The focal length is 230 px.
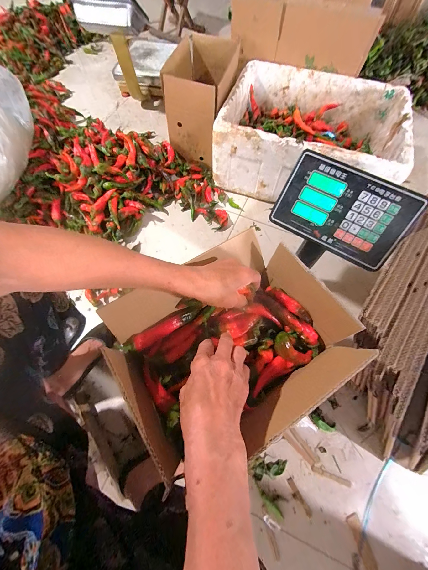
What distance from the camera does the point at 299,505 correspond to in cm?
51.0

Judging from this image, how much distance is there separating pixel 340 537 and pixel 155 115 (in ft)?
5.32

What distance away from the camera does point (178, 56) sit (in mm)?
788

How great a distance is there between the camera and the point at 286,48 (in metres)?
0.80

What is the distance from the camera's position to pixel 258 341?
1.272 ft

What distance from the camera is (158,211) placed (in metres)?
0.85

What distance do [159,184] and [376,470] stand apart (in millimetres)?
1040

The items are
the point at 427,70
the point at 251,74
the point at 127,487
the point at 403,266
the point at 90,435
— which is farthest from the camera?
the point at 427,70

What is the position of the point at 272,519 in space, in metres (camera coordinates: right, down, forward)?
(0.126, 0.507, 0.493)

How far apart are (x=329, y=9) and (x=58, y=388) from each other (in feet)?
4.29

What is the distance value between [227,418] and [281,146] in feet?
2.37

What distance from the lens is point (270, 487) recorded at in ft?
1.71

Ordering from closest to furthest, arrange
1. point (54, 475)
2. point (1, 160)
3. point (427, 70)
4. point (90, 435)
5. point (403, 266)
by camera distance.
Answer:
1. point (54, 475)
2. point (403, 266)
3. point (90, 435)
4. point (1, 160)
5. point (427, 70)

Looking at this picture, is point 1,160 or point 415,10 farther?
point 415,10

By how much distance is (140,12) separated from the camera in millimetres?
813

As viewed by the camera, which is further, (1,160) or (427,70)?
(427,70)

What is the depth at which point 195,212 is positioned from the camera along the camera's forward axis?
833 mm

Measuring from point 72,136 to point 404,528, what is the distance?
57.18 inches

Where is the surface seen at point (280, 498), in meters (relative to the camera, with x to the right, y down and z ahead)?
(0.151, 0.484, 0.518)

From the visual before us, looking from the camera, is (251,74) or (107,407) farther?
(251,74)

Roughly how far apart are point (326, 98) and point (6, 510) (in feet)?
4.16

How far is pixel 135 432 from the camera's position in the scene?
576 millimetres

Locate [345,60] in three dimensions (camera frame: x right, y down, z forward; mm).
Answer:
(443, -758, 771)
